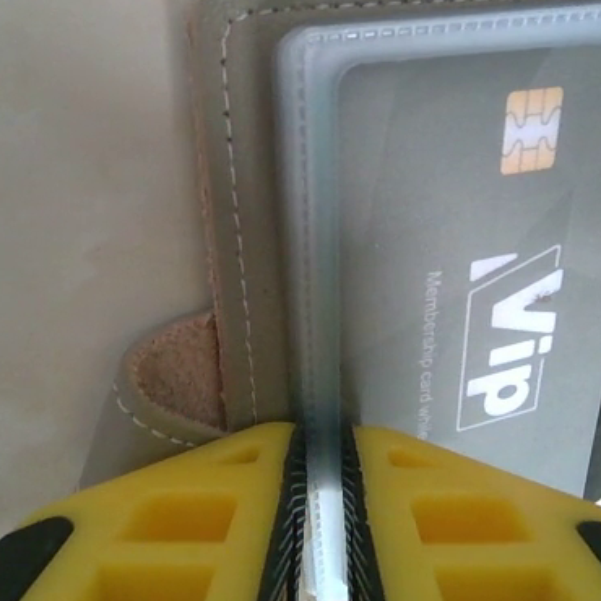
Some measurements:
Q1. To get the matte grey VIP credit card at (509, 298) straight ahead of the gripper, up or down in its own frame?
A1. up

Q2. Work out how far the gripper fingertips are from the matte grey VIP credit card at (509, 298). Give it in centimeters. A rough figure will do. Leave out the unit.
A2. 4

